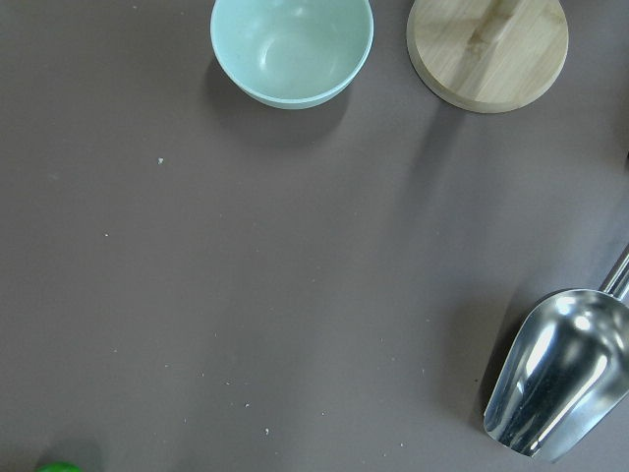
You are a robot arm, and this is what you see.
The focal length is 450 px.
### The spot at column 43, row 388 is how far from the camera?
It's roughly 38.9 cm from the lens.

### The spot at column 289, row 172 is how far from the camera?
It's roughly 41.6 cm from the lens.

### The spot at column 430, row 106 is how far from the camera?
It's roughly 42.4 cm from the lens.

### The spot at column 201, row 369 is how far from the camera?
It's roughly 39.1 cm from the lens.

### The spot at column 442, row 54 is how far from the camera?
It's roughly 41.9 cm from the lens.

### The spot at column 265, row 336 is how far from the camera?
It's roughly 39.5 cm from the lens.

